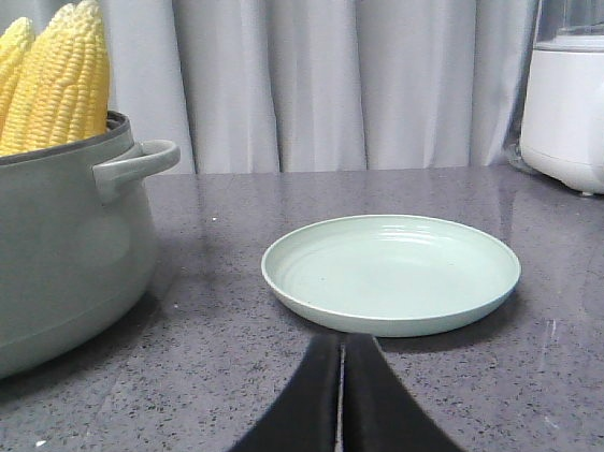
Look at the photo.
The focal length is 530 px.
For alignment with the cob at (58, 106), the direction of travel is left.
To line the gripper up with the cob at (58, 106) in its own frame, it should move 18.7 centimeters left and 2.7 centimeters up.
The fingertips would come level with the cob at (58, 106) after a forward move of 26.9 centimeters.
